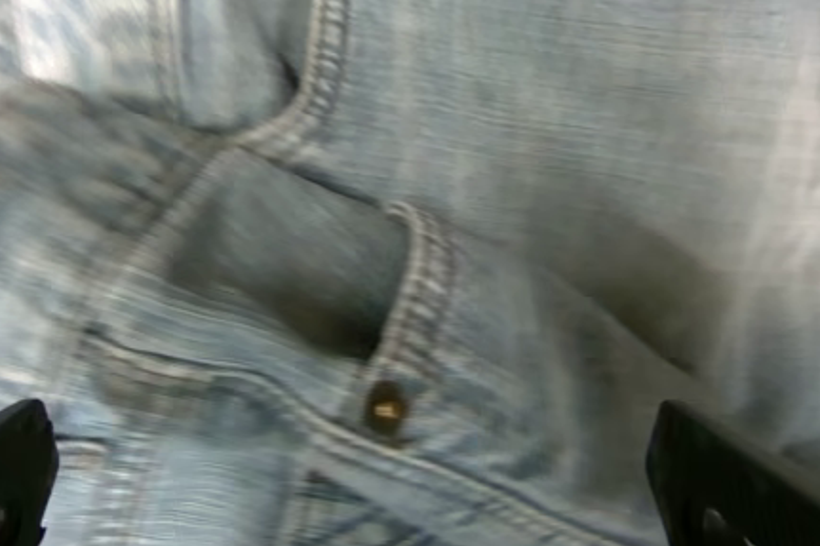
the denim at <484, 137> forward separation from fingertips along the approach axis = 11.7 centimetres
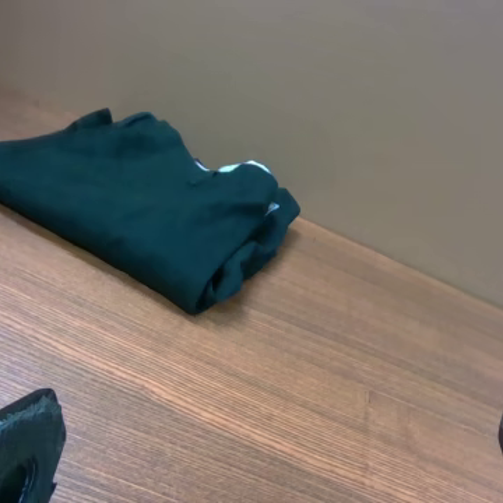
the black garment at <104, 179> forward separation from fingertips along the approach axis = 34.8 centimetres
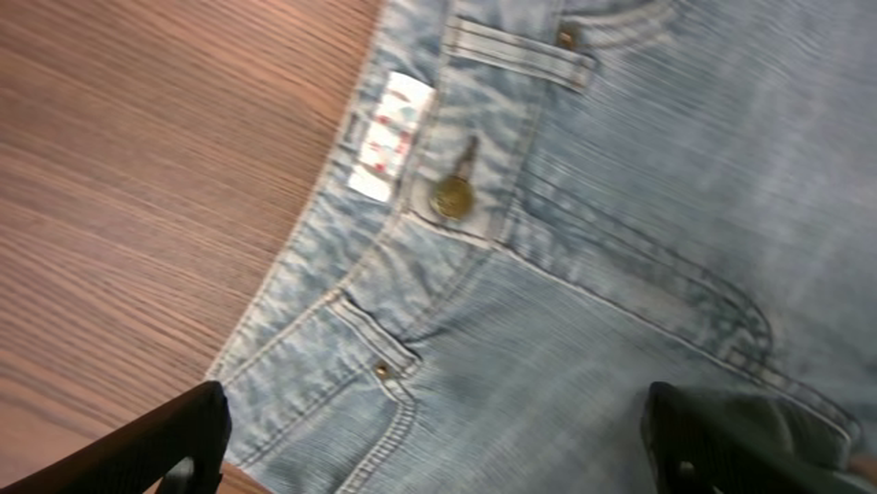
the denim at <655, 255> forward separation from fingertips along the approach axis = 10.9 centimetres
